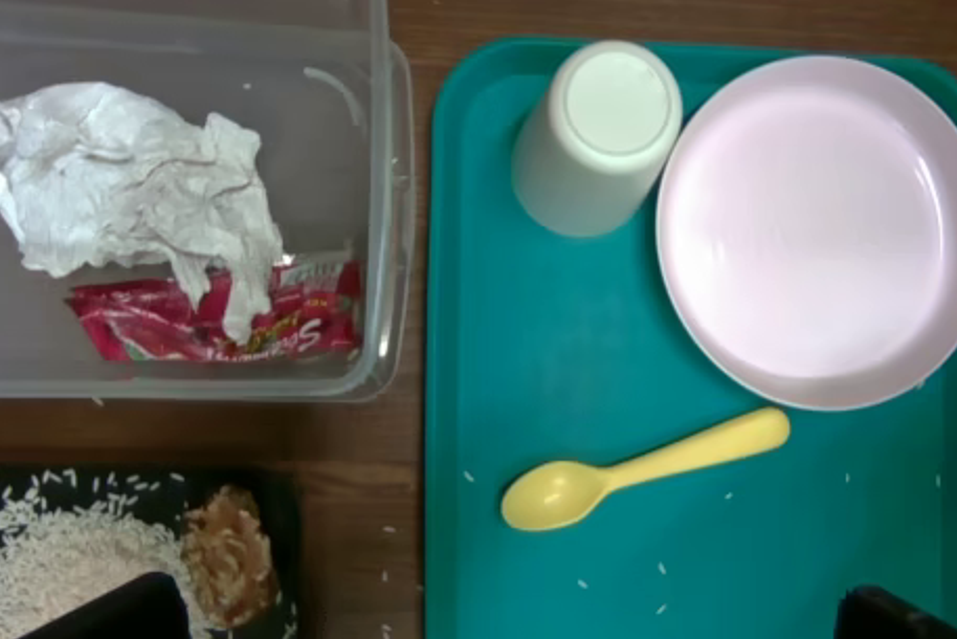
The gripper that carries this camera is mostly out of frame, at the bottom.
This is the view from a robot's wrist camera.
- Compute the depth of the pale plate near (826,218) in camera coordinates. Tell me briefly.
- Roughly 37.5 cm from the viewpoint.
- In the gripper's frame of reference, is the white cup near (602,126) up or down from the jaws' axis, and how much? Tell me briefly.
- Estimate: 4.0 cm up.
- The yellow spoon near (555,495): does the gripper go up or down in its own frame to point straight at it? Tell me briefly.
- Shift down.
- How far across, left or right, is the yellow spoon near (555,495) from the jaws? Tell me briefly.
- Around 2.2 cm to the right.
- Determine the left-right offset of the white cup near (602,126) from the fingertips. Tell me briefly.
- Something like 3.6 cm to the right.
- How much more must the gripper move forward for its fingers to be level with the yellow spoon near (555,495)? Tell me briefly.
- Looks like 21.5 cm.
